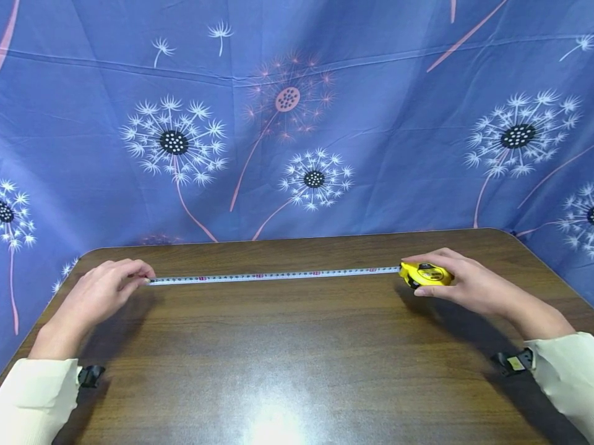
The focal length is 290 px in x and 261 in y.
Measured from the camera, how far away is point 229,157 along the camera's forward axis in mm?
503

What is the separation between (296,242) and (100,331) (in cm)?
44.7

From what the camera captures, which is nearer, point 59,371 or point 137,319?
point 59,371

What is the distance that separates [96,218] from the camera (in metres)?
0.574

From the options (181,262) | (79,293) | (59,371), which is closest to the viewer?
(59,371)

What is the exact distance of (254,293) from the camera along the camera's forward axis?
56.0 cm

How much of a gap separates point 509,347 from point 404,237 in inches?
11.56

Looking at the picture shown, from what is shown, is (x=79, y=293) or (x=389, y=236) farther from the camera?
(x=389, y=236)

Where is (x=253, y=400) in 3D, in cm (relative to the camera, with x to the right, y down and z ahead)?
(-6.4, 28.5, 40.9)

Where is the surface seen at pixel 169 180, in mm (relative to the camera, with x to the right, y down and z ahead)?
(-250, -92, 535)

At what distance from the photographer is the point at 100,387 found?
0.405 metres

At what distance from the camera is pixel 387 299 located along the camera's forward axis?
0.564 meters

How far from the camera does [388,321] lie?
52.8 cm

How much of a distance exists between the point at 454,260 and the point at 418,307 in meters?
0.141

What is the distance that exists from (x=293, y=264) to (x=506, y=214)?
0.510 meters

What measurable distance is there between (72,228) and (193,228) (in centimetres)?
25.8

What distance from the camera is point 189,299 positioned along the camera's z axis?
538 mm

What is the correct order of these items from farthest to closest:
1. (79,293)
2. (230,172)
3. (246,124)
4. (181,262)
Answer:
(181,262), (230,172), (246,124), (79,293)

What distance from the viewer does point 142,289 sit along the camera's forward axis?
0.552 meters

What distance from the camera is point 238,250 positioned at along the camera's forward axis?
66.4 cm

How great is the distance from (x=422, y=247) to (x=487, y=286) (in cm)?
26.0

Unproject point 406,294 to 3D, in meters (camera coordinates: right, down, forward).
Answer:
(0.202, 0.150, 0.570)

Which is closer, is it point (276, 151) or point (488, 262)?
point (276, 151)
